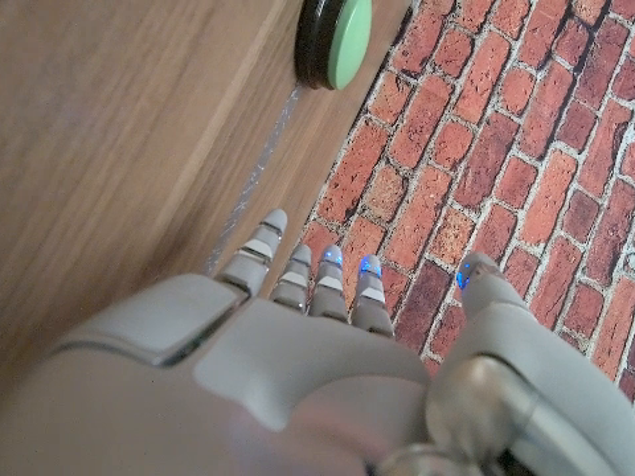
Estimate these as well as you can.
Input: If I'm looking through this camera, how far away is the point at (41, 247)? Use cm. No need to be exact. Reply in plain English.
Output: 13 cm from the camera.
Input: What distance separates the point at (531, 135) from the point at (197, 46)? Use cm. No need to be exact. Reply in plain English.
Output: My estimate is 58 cm.
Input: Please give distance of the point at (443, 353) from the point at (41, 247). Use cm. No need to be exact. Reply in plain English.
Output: Approximately 50 cm.
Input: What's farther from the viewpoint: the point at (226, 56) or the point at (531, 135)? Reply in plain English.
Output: The point at (531, 135) is deeper.
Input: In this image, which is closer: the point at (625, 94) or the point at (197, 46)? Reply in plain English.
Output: Closer: the point at (197, 46)
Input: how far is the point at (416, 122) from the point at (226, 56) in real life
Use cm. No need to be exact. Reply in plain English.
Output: The distance is about 44 cm.
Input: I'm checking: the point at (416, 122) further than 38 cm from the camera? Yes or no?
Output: yes
